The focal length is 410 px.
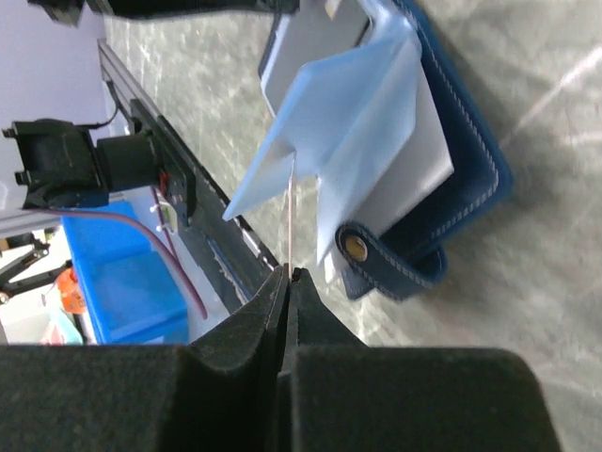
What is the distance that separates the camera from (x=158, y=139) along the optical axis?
45.8 cm

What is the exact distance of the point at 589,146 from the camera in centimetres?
11.7

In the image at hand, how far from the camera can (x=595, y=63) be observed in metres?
0.111

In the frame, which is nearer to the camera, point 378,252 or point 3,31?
point 378,252

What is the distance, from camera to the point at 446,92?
0.458 feet

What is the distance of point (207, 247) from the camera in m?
0.425

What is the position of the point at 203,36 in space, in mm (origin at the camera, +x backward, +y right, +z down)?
(-322, -77, -150)

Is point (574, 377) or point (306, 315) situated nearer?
point (306, 315)

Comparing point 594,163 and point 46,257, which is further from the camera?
point 46,257

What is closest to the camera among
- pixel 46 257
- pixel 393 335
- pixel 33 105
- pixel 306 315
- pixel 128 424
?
pixel 128 424

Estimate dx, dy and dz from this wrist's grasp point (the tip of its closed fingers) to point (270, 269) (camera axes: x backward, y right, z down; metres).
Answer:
(-0.173, -0.021, 0.016)

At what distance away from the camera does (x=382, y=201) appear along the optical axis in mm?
154

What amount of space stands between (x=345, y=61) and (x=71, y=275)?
0.932 metres

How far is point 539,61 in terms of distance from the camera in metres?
0.123

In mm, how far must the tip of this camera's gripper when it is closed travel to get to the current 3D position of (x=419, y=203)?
54

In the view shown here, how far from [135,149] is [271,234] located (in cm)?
23.8

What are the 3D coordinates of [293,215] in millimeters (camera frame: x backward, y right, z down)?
(-249, -4, -7)

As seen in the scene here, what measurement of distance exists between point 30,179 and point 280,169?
1.036 feet

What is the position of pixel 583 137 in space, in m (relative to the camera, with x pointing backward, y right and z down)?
(-0.118, 0.083, -0.026)

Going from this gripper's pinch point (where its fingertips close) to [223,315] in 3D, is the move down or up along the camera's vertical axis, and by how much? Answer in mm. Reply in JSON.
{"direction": "down", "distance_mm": 79}

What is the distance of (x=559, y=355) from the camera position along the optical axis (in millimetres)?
141

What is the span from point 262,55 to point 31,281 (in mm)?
1358

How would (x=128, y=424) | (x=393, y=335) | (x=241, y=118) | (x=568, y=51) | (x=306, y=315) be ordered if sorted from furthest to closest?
(x=241, y=118) → (x=393, y=335) → (x=568, y=51) → (x=306, y=315) → (x=128, y=424)

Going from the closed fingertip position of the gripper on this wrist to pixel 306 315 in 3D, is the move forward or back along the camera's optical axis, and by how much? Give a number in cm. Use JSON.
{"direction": "back", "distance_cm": 5.4}

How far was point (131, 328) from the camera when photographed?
534 mm

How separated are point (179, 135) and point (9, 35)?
0.367 meters
